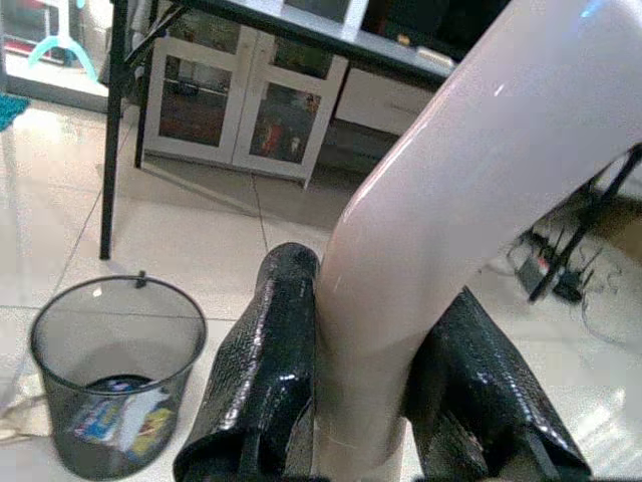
Operator: Give an estimate of the distance between the dustpan handle at x=462, y=191 and pixel x=399, y=407.
Robot: Approximately 1.7 inches
Operator: Estimate the distance between the camera and the dustpan handle at x=462, y=191.
Robot: Approximately 2.2 inches
Operator: Answer this for the image: pixel x=170, y=429 closer to the camera than pixel x=396, y=401?
Robot: Nope
Operator: Determine whether pixel x=399, y=407 is located at a distance greater than 4 inches from the camera.
Robot: Nope
Operator: Pixel x=458, y=317 or pixel x=176, y=367: which one is nearer the camera?
Robot: Pixel x=458, y=317
